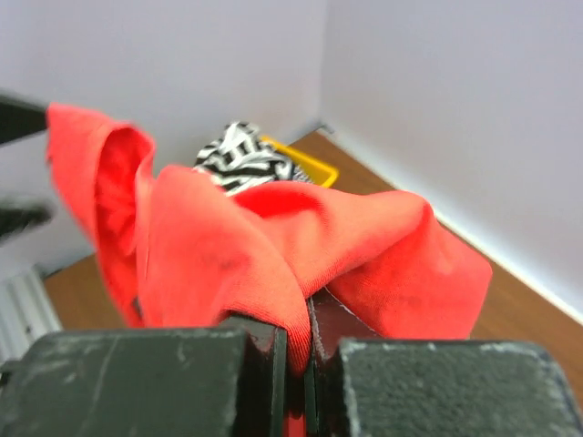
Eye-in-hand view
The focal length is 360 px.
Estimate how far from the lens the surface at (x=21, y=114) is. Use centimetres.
23.4
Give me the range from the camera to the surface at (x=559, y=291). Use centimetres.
67.0
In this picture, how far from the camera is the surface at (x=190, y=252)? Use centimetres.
12.5
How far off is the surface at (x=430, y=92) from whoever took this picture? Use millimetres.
679
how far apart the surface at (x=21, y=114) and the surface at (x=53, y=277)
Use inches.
22.0
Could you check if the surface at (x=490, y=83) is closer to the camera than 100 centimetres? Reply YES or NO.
YES
